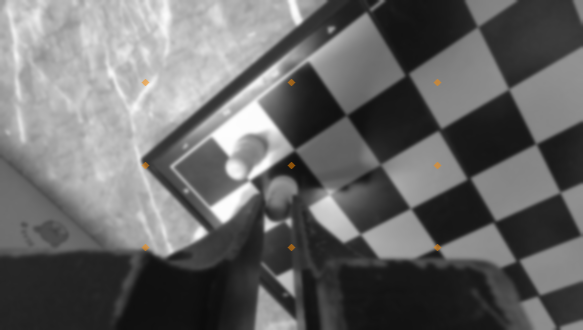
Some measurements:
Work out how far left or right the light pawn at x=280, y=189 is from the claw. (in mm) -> 1 mm right
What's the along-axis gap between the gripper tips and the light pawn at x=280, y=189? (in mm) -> 6 mm
